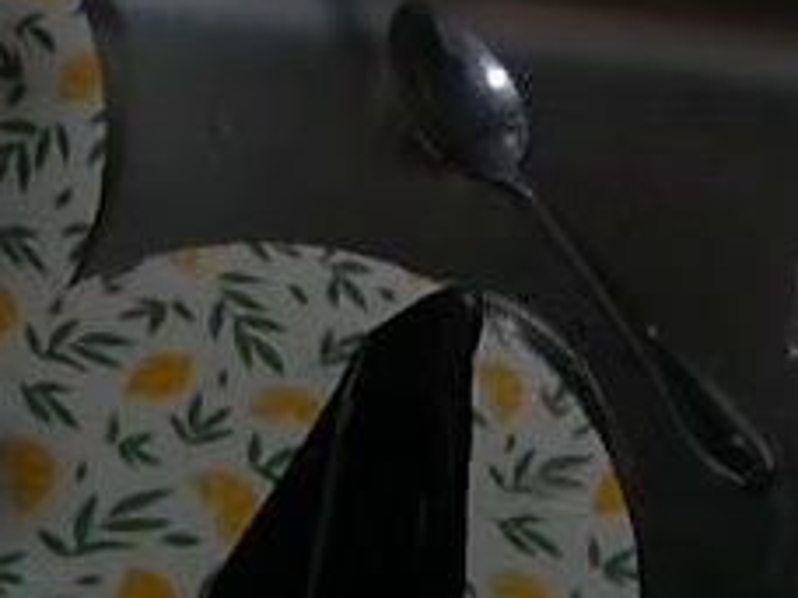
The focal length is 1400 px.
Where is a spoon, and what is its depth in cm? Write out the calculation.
Pixel: (456, 92)
Opposite edges: (393, 15), (769, 485)
Size in the image = sqrt((769 - 393)^2 + (485 - 15)^2) = 602 px
True size: about 18.3 cm
Distance = focal length * true size / size in the image = 1400 * 18.3 / 602 = 42.6 cm
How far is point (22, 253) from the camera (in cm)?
37.0
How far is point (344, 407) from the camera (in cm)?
9.1
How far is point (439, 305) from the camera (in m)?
0.10
